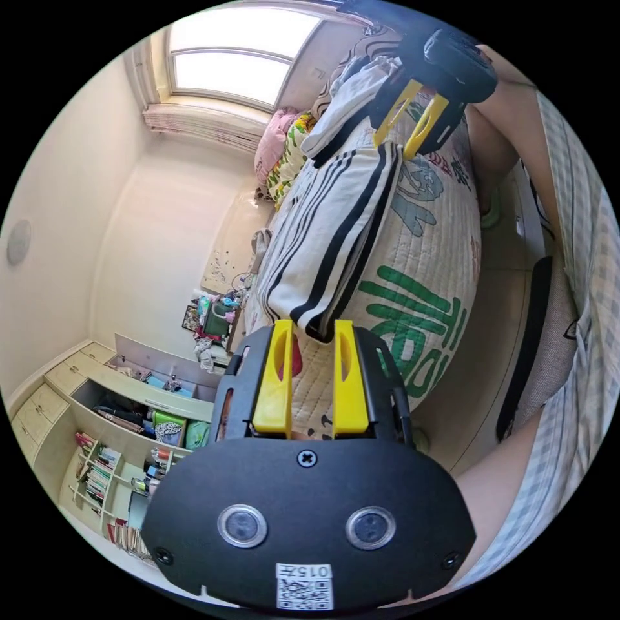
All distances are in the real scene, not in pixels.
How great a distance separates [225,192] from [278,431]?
279.4 centimetres

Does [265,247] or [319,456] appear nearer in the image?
[319,456]

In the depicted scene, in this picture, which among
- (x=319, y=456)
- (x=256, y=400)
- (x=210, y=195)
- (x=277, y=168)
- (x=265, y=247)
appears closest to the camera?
(x=319, y=456)

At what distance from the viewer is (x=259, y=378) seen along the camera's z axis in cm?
7.8

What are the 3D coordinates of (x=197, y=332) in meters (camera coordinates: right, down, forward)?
(-1.401, 0.200, 1.940)

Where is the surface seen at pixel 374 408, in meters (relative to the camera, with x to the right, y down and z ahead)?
(0.025, 0.038, 0.066)

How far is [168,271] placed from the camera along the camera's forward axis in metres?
1.871

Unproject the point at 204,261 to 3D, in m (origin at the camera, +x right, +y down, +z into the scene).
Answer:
(-1.396, -0.697, 2.021)

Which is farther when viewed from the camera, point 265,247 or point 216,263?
point 216,263

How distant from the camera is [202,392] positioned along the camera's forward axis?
2.127 meters

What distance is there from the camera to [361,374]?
82 mm

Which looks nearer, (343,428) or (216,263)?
(343,428)

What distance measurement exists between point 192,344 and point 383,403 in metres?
2.639

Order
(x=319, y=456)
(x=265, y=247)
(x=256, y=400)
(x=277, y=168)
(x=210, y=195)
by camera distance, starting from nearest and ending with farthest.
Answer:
1. (x=319, y=456)
2. (x=256, y=400)
3. (x=265, y=247)
4. (x=277, y=168)
5. (x=210, y=195)

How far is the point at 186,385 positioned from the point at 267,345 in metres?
2.802

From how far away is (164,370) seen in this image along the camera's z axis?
6.453ft

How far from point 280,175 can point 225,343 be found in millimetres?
1876

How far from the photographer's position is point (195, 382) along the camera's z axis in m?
2.128

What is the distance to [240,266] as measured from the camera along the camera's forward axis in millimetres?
2153

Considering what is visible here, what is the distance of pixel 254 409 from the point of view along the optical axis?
2.59 inches

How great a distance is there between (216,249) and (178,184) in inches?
46.95

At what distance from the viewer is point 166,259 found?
1838 mm

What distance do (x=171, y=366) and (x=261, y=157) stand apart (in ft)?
9.066
